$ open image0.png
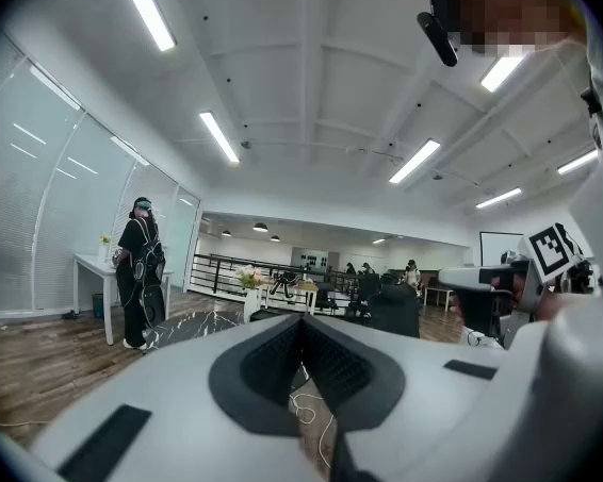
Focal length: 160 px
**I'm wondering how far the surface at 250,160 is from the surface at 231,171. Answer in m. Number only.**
0.69

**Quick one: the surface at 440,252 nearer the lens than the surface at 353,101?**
no

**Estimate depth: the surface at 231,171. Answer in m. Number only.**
3.95

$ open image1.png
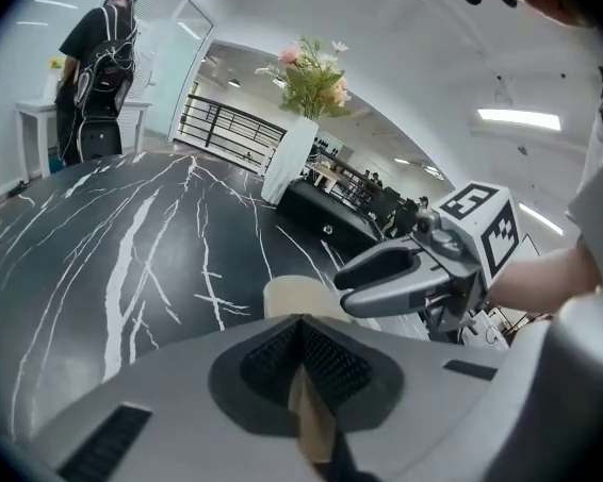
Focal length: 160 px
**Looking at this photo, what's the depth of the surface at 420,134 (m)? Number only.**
2.34

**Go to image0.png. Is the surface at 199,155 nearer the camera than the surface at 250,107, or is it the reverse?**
surface at 250,107

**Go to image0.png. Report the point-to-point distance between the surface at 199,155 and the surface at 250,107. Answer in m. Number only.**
1.70

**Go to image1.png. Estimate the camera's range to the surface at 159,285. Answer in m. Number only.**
0.12

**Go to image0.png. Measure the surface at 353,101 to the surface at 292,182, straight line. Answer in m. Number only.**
2.26

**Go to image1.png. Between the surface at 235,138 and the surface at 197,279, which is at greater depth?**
surface at 235,138

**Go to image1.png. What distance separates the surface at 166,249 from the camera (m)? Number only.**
0.15

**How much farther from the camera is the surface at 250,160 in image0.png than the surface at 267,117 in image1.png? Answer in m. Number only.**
0.52

